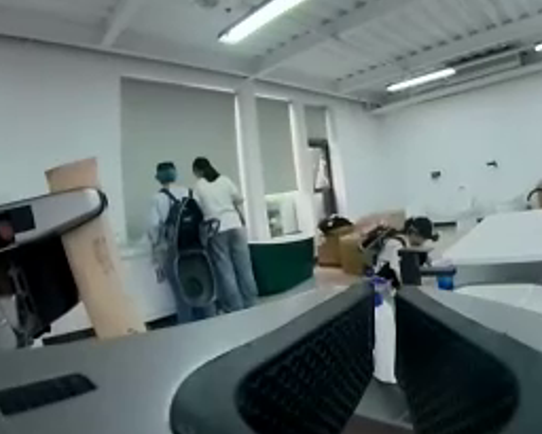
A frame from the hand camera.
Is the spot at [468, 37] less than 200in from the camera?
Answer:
Yes
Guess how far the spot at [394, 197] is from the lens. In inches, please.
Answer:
Estimated at 207.6in.
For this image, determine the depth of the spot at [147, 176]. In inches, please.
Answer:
146.4in, roughly.
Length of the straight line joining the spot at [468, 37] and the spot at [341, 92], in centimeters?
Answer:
Roughly 226.6cm in a straight line.
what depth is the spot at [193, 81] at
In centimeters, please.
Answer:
Depth: 394.8cm.
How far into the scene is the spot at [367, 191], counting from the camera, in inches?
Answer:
It's roughly 203.5in from the lens.
